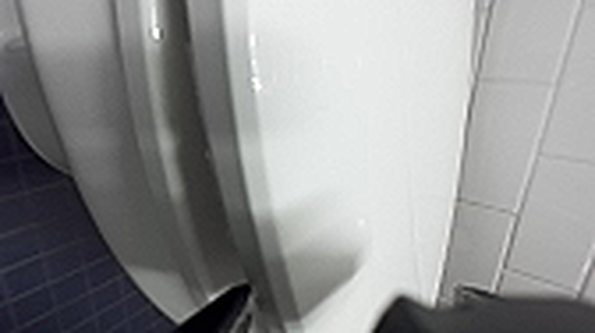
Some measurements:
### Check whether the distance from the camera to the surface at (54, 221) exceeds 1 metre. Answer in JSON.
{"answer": false}

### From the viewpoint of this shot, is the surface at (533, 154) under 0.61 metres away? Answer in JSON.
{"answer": true}

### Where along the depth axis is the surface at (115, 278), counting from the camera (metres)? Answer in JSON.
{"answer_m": 0.582}

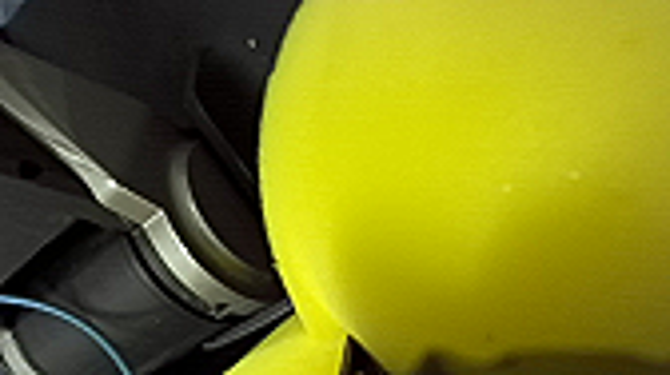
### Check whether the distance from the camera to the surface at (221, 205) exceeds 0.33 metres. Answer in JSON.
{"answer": false}

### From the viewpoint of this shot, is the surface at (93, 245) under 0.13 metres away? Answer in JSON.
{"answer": false}

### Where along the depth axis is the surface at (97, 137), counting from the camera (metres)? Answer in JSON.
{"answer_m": 0.175}

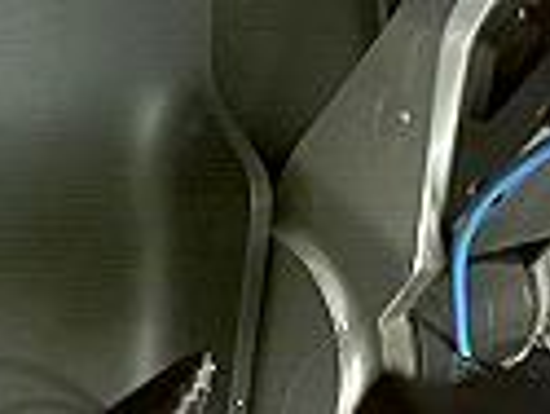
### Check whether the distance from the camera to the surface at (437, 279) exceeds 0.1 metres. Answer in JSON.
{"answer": true}

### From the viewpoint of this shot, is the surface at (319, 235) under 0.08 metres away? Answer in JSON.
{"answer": false}

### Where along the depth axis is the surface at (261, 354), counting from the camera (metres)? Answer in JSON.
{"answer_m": 0.177}

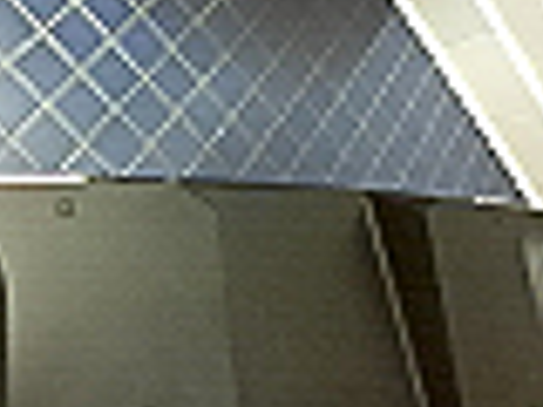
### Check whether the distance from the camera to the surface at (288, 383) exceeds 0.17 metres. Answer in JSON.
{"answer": true}

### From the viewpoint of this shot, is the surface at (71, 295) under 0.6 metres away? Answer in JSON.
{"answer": true}

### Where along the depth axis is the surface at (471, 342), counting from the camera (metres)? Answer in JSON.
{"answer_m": 0.457}

